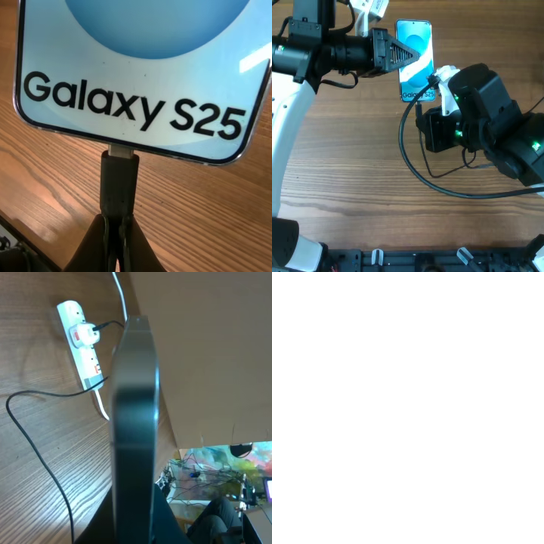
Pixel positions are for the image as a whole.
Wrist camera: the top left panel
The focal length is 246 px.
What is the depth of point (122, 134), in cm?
7.4
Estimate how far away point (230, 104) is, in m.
0.07
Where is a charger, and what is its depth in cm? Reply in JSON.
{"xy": [119, 180], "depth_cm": 8.5}
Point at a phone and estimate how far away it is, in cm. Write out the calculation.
Position in the image: (140, 68)
Edge pixels: (14, 82), (270, 82)
Span in the image = 270 - 14 = 256 px
Actual span ≈ 7.4 cm
Depth = focal length · actual span / span in the image = 246 · 7.4 / 256 = 7.1 cm
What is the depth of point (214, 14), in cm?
6.3
